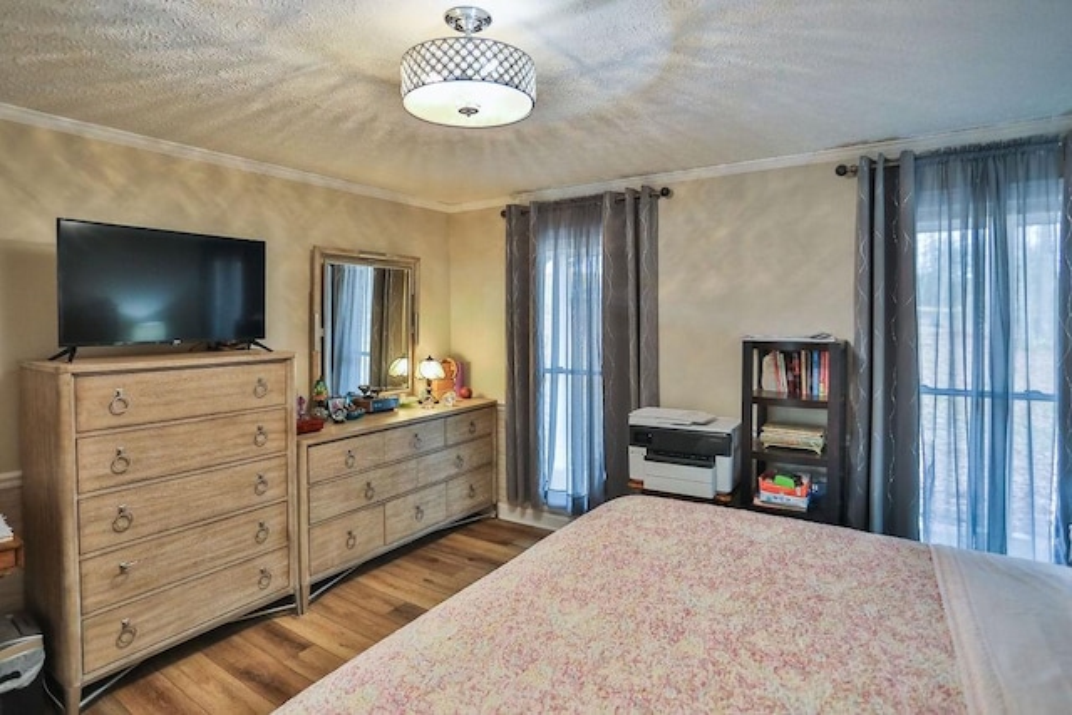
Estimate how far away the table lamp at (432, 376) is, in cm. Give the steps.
Edge pixels: (426, 356), (436, 400)
Physical size ≈ 31.2 cm
Size in pixels = √((436 − 426)² + (400 − 356)²) = 45 px
Focal length ≈ 600 px
Depth = focal length × physical size ÷ size in pixels = 600 × 31.2 ÷ 45 = 416.0 cm
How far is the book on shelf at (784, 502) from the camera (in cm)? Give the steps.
Edge pixels: (753, 502), (808, 505)
Physical size ≈ 28.3 cm
Size in pixels = √((808 − 753)² + (505 − 502)²) = 55 px
Depth = focal length × physical size ÷ size in pixels = 600 × 28.3 ÷ 55 = 308.7 cm
